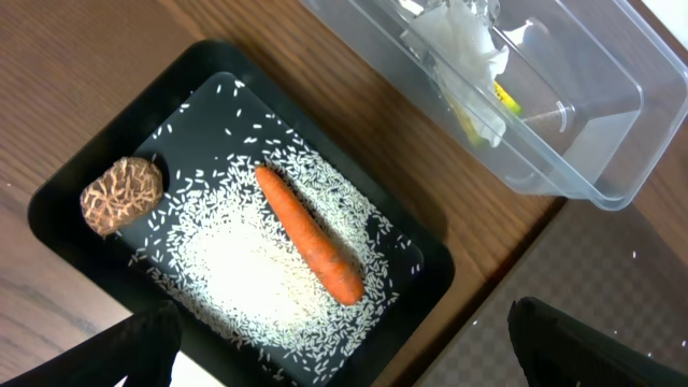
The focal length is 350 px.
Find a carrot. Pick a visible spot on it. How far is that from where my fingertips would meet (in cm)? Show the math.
Where the fingertips would meet: pixel (342, 318), depth ≈ 9.5 cm
Carrot: pixel (330, 267), depth ≈ 27.7 cm
Ahead = object depth − fingertip depth = 27.7 − 9.5 = 18.2 cm
Right of the fingertips ≈ -1.1 cm
Down from the fingertips ≈ 2.4 cm
Distance = √(ahead² + right² + down²) = √(18.2² + (-1.1)² + 2.4²) = 18.4 cm
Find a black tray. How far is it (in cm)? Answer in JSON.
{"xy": [97, 256], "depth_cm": 26.5}
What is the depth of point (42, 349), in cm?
26.3
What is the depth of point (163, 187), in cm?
28.0
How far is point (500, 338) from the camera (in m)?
0.34
